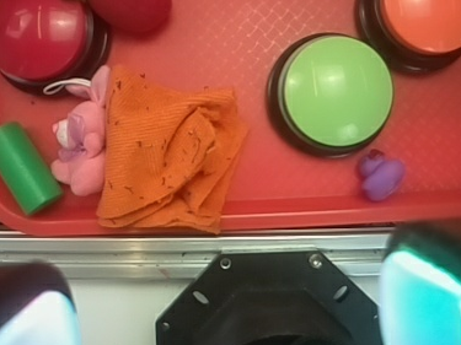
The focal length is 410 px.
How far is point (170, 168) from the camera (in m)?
0.255
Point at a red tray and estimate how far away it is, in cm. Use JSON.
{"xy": [253, 14], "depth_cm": 29.5}
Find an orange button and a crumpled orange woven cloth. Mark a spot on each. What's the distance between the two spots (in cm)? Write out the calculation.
Orange button: pixel (432, 1), depth: about 27.0 cm
Crumpled orange woven cloth: pixel (167, 149), depth: about 25.6 cm
Offset across the image: about 20.3 cm
Depth offset = 27.0 - 25.6 = 1.4 cm
Distance = sqrt(offset across the image^2 + depth offset^2) = sqrt(20.3^2 + 1.4^2) = 20.3 cm
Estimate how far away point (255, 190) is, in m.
0.292
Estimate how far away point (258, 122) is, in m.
0.293
